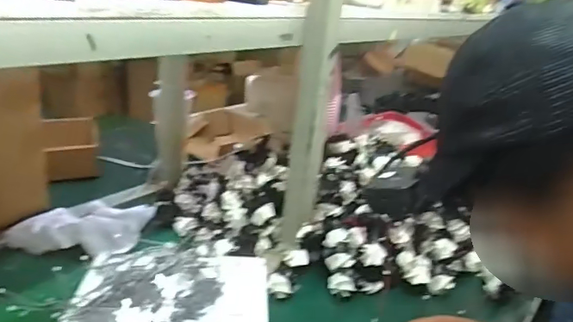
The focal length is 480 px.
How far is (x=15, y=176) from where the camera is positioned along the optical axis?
0.833 m

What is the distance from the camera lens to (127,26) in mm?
492

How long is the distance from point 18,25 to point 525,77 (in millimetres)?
416

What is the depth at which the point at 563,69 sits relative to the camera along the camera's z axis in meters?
0.339

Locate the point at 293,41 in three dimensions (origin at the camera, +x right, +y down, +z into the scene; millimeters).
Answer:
(11, -179, 719)

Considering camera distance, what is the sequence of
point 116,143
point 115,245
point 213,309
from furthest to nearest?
point 116,143, point 115,245, point 213,309

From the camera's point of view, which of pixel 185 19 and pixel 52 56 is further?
pixel 185 19

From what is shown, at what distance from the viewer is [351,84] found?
6.730 feet

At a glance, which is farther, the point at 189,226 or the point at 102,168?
the point at 102,168

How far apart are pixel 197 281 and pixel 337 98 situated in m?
0.476

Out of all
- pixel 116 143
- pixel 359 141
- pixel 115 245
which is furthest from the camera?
pixel 116 143

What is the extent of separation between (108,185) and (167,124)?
0.205 metres

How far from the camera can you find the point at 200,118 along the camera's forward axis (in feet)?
4.206

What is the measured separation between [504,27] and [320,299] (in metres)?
0.507

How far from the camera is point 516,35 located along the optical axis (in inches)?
14.24

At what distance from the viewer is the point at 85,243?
2.588 feet

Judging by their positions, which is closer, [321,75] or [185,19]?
[185,19]

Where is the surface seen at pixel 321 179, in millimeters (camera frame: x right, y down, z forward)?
(62, 32, 841)

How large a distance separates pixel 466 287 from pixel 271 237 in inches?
13.30

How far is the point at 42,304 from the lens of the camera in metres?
0.601

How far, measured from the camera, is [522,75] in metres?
0.356

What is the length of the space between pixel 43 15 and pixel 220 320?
406 mm

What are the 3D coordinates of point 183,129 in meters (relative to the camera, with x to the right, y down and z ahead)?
(-0.209, -0.065, 1.000)
